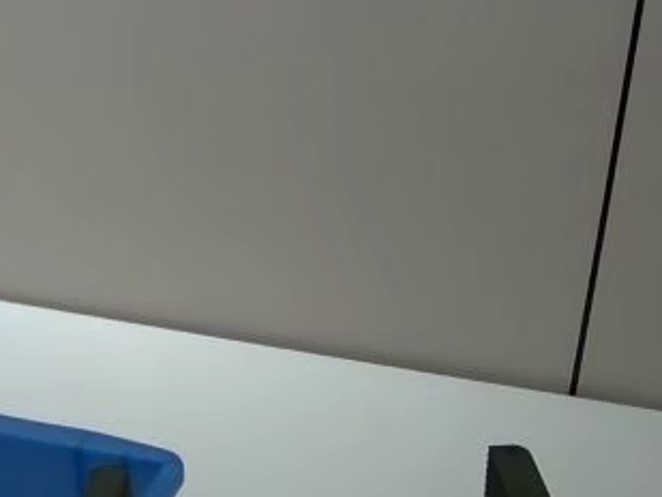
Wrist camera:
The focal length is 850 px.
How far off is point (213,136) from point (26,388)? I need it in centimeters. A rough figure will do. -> 21 centimeters
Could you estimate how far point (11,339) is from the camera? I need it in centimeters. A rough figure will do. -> 60 centimeters
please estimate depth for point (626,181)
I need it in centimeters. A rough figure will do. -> 52 centimeters
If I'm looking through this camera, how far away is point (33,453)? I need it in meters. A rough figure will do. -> 0.38 meters
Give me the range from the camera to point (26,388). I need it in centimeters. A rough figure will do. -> 54 centimeters
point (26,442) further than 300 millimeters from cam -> yes
